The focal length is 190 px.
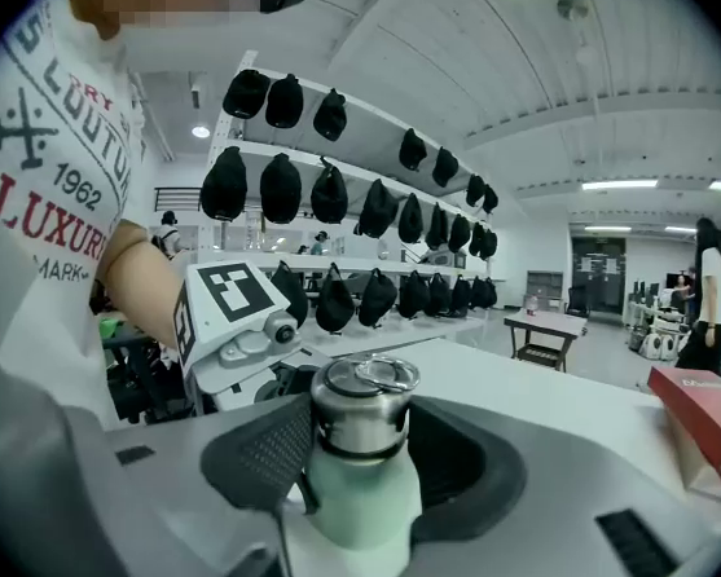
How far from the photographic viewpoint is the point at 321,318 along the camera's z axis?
0.74 m

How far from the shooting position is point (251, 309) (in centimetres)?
14.0

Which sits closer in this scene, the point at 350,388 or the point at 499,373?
the point at 350,388

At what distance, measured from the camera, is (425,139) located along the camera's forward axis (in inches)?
40.71

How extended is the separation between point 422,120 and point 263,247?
8.369 ft

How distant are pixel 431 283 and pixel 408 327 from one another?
30.0cm

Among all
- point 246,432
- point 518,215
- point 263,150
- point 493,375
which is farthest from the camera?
point 518,215

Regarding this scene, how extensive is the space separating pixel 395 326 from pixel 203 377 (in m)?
1.11

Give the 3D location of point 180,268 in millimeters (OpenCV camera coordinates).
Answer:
(-952, -119, 825)

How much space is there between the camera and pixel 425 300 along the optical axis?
0.95 m

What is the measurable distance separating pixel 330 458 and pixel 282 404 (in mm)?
46

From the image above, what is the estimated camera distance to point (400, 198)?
3.393ft

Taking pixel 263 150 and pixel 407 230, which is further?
pixel 407 230

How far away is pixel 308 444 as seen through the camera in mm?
92

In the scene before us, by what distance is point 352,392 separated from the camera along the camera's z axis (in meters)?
0.09

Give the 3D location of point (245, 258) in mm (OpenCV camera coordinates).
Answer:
(-396, -108, 618)

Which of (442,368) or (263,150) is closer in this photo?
(442,368)

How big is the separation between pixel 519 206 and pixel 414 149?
4.44 meters

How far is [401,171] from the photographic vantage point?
1.49 meters

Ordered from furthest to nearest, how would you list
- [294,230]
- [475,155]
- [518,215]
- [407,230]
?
[294,230] > [518,215] > [475,155] > [407,230]

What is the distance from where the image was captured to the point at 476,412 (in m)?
0.07

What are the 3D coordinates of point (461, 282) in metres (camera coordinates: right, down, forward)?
(0.684, -0.044, 1.242)

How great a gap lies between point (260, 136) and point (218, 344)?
1464 millimetres
